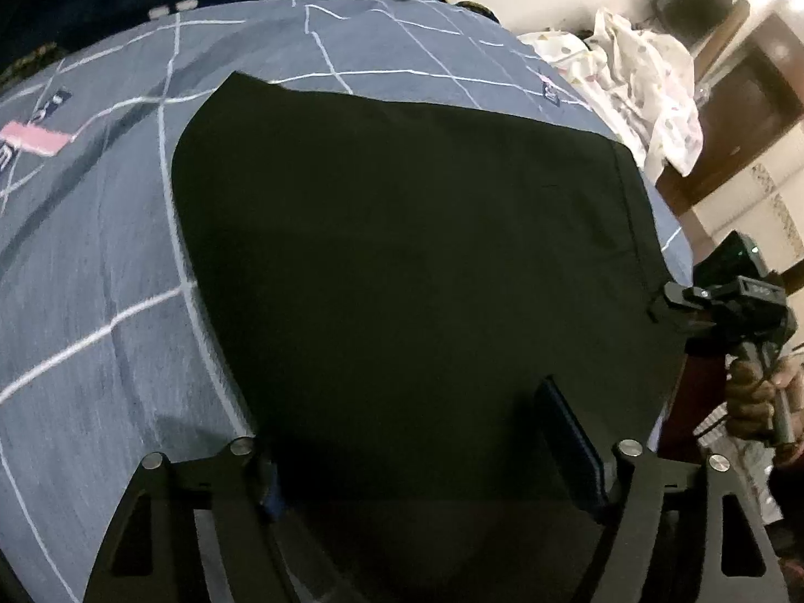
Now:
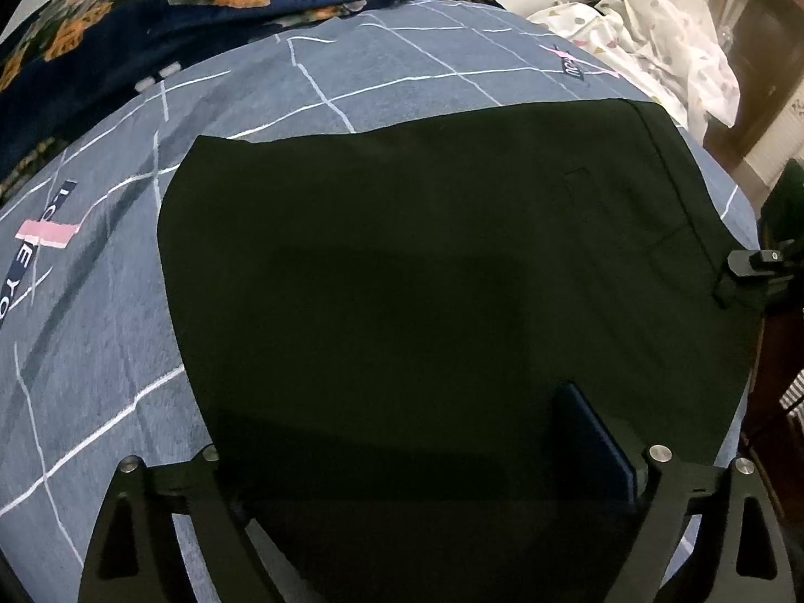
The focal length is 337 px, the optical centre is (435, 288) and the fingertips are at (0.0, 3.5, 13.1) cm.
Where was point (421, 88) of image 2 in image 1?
[420, 82]
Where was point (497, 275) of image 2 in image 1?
[474, 257]
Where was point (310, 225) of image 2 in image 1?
[329, 181]
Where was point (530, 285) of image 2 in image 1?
[499, 270]
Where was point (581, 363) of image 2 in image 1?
[540, 346]
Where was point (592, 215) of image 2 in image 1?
[553, 225]
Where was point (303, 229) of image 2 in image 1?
[322, 183]
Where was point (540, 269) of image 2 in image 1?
[507, 260]
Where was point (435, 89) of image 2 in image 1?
[432, 86]
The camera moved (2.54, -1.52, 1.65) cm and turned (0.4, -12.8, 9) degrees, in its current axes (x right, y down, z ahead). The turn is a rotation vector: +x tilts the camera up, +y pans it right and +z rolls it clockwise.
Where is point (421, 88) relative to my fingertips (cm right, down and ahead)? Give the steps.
In image 1: (420, 82)
Lens distortion: too large to triangulate
Estimated depth ≈ 22.3 cm
Right of the camera ≈ -1.0 cm
Down from the camera ≈ -15.1 cm
From the fingertips = (right, down, depth) − fingertips = (-1.0, -15.1, 22.3) − (0.0, 3.5, 13.1) = (-1.0, -18.6, 9.2) cm
Between the fingers? no
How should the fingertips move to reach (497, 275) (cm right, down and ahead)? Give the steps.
In image 1: (474, 257)
Lens distortion: small
Corrected for the turn = (474, 257) rotated by (-0.4, 12.8, -9) degrees = (548, 246)
Shift in x = 548 − 497 = 51 px
Pixels from centre = 548 − 435 = 113 px
Depth = (focal length × move right − pixels from centre × move ahead) ÷ shift = (337 × 2.54 − 113 × 1.65) ÷ 51 = (855.98 − 186.45) ÷ 51 = 669.53 ÷ 51 = 13.1 cm
Right of the camera = (x − centre x) × depth ÷ focal length = (497 − 435) × 13.1 ÷ 337 = 2.4 cm
Down from the camera = (y − centre y) × depth ÷ focal length = (275 − 288) × 13.1 ÷ 337 = -0.5 cm
From the fingertips = (right, down, depth) − fingertips = (2.4, -0.5, 13.1) − (0.0, 3.5, 13.1) = (2.4, -4.0, 0.0) cm
Between the fingers? no
